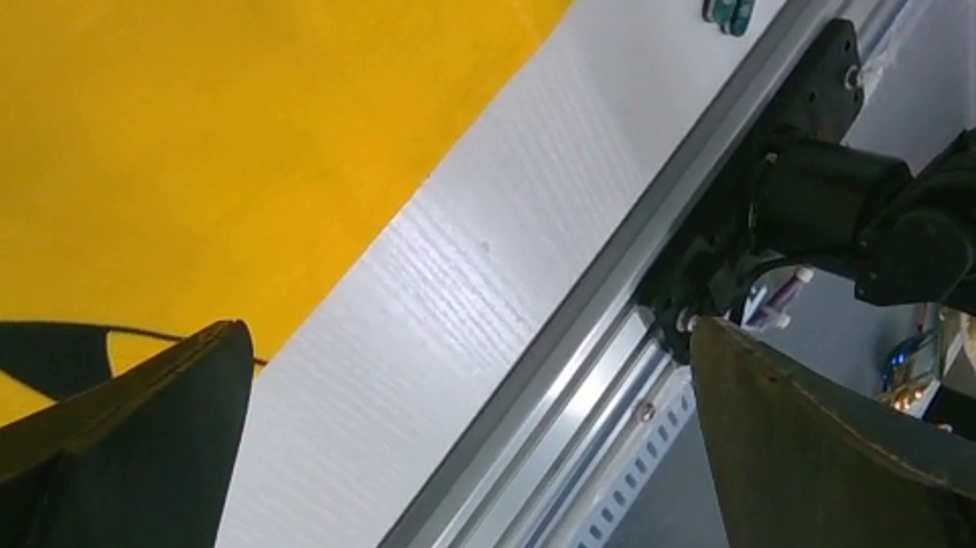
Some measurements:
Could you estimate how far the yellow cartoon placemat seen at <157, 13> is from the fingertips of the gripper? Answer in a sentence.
The distance from the fingertips to the yellow cartoon placemat seen at <157, 13> is 4.3 inches.
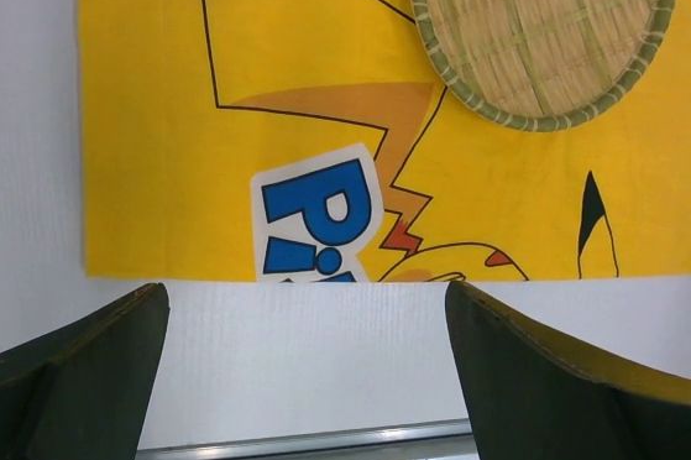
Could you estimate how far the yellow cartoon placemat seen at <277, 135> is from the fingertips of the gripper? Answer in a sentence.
The distance from the fingertips to the yellow cartoon placemat seen at <277, 135> is 6.1 inches.
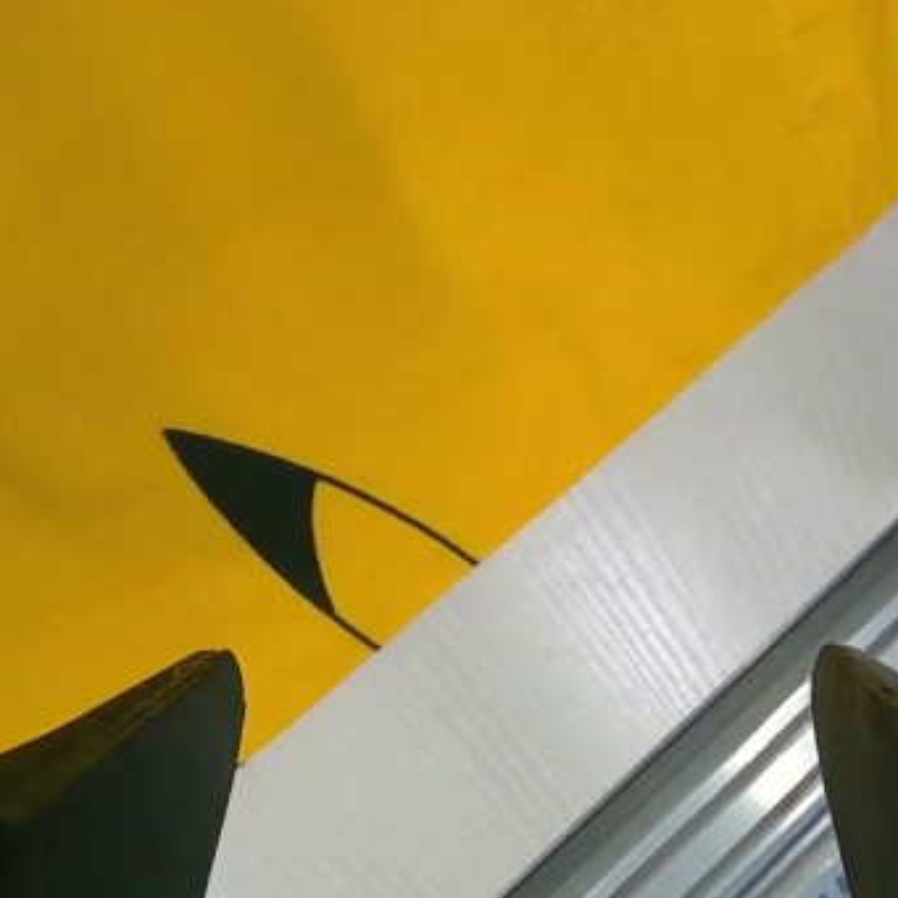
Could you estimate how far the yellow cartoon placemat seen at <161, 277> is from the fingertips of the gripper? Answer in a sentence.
The distance from the fingertips to the yellow cartoon placemat seen at <161, 277> is 4.3 inches.
